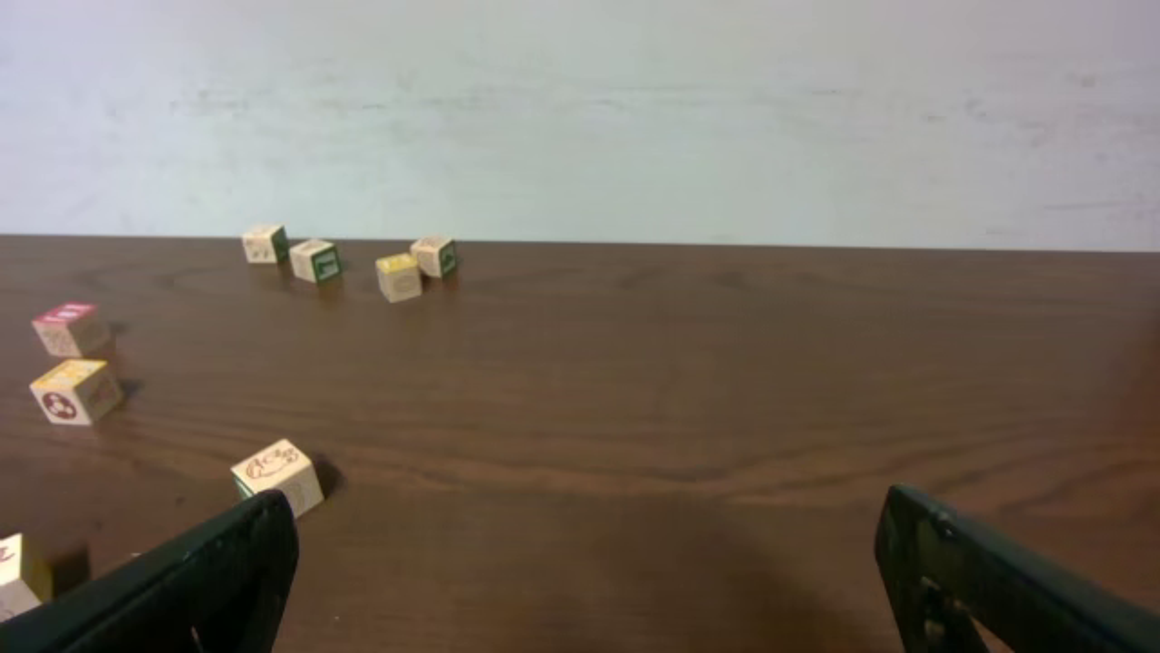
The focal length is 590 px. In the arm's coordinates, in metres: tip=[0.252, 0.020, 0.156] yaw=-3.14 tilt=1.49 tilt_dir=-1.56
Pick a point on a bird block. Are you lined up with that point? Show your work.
Bird block: at (78, 389)
Going straight down, the gripper lands: below the image
Error right in the image: about -0.316 m
Error up in the image: about 0.227 m
Image right, in the arm's axes = (cos(yaw), sin(yaw)) = (cos(-3.14), sin(-3.14)) = (-1.000, -0.002)
Image up, in the arm's axes = (-sin(yaw), cos(yaw)) = (0.002, -1.000)
Move = error right * image right + error up * image up = -0.316 * (-1.000, -0.002) + 0.227 * (0.002, -1.000) = (0.316, -0.226) m
Goal = tip + move = (0.252, 0.020) + (0.316, -0.226) = (0.568, -0.206) m
Distance to move = sqrt(0.316^2 + (-0.226)^2) = 0.388 m
Lined up (within 0.02 m)? 0.388 >= 0.02, so no
